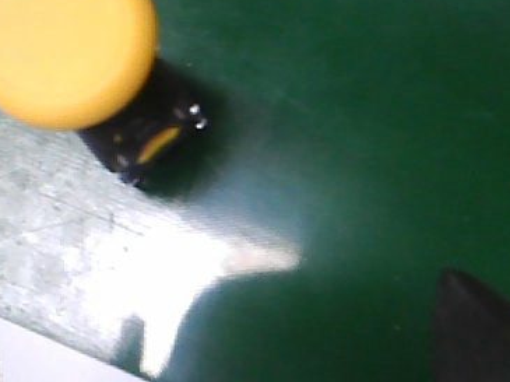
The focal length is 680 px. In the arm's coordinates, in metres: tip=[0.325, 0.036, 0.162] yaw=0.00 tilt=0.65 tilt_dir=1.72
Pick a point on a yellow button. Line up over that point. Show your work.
Yellow button: at (62, 23)
Spot straight below the gripper: (250, 334)
Error right in the image ≈ -0.026 m
Error up in the image ≈ 0.055 m
Image right, in the arm's axes = (cos(yaw), sin(yaw)) = (cos(0.00), sin(0.00)) = (1.000, 0.000)
Image up, in the arm's axes = (-sin(yaw), cos(yaw)) = (0.000, 1.000)
Move = error right × image right + error up × image up = -0.026 × (1.000, 0.000) + 0.055 × (0.000, 1.000) = (-0.026, 0.055) m
Target = tip + move = (0.325, 0.036) + (-0.026, 0.055) = (0.299, 0.091) m
Length of the move = √((-0.026)² + 0.055²) = 0.061 m
Lined up before moving (within 0.02 m)? 0.061 ≥ 0.02, so no
